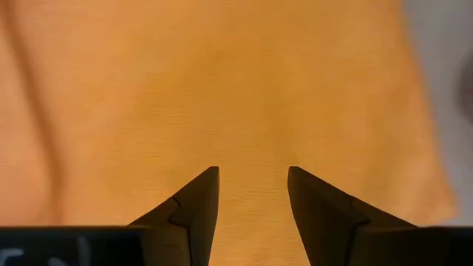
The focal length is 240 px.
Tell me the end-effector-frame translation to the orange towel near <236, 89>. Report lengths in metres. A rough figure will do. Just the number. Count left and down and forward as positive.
0.01, -0.03, 0.05
